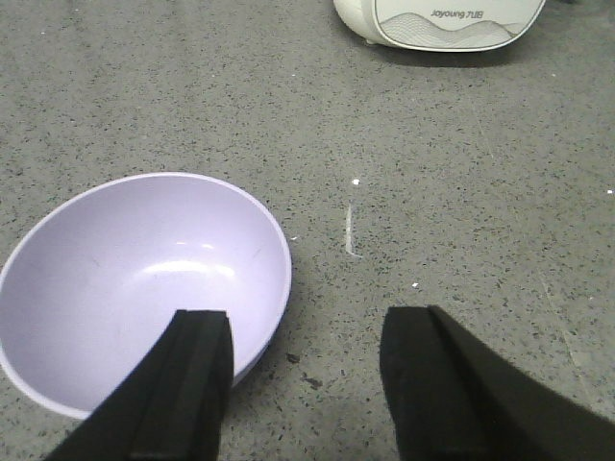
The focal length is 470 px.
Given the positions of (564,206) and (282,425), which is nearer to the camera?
(282,425)

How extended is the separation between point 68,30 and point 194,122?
0.203m

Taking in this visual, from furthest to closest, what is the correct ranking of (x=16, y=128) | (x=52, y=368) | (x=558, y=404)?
1. (x=16, y=128)
2. (x=52, y=368)
3. (x=558, y=404)

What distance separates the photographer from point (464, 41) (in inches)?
17.06

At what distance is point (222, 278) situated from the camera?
27.5 cm

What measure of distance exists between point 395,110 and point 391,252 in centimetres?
15.4

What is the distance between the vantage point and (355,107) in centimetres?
41.3

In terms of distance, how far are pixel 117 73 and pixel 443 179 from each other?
30.1 centimetres

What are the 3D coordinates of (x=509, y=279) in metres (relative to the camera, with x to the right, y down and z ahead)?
(0.127, 0.040, 0.300)

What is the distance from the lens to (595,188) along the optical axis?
35.7 centimetres

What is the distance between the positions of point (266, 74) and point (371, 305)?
25.5 cm

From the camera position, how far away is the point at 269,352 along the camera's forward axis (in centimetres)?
26.2

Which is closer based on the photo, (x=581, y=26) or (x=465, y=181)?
(x=465, y=181)

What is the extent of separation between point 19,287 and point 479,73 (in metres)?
0.412

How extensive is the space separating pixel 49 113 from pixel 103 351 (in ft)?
0.777

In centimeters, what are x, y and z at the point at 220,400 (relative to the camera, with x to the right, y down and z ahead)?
(-1.8, 3.8, 9.8)

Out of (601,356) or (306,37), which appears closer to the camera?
(601,356)

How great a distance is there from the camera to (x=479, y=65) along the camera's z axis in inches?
18.25

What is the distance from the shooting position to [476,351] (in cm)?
8.9

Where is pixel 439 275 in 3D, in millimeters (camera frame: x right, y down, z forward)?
(83, 37, 301)

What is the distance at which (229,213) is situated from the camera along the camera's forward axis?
0.268 m

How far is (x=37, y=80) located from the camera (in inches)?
16.57

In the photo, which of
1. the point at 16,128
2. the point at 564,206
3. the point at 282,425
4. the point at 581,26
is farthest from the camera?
the point at 581,26
